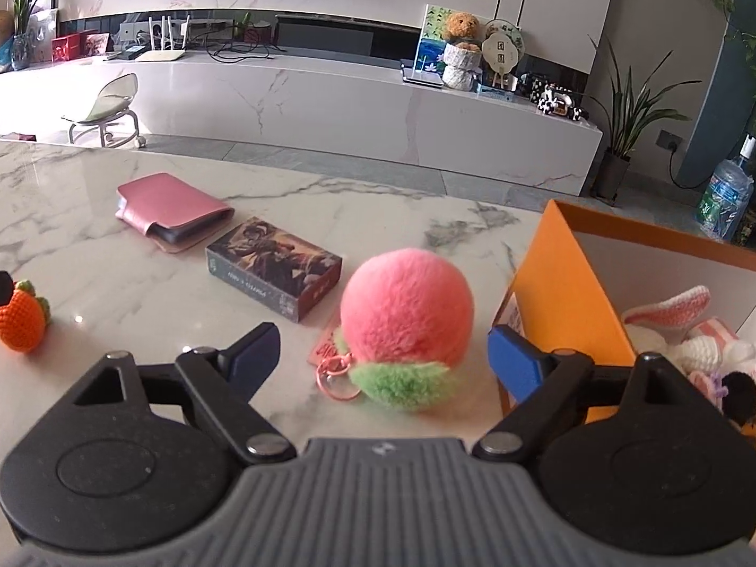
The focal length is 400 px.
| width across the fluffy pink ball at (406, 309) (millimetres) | 71 |
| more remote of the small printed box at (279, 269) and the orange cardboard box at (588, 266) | small printed box |
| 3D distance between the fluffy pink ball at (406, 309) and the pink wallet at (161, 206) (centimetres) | 23.2 |
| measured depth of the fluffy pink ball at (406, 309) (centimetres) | 19.1 |
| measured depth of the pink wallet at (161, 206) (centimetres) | 29.6 |
